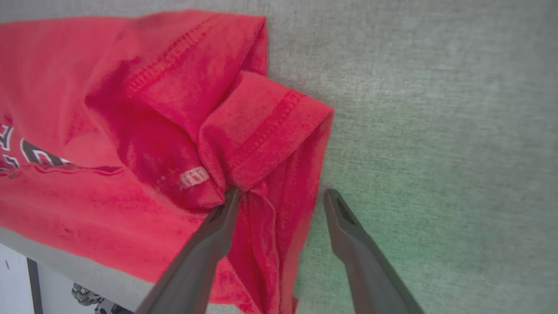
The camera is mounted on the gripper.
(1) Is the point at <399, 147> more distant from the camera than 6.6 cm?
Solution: yes
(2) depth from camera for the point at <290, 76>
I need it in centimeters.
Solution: around 9.5 cm
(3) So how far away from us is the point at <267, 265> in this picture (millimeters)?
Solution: around 105 mm
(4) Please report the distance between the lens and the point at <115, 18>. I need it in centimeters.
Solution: around 11.1 cm
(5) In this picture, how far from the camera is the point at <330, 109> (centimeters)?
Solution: around 8.6 cm
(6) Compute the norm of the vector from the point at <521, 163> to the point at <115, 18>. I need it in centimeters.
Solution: around 19.9 cm
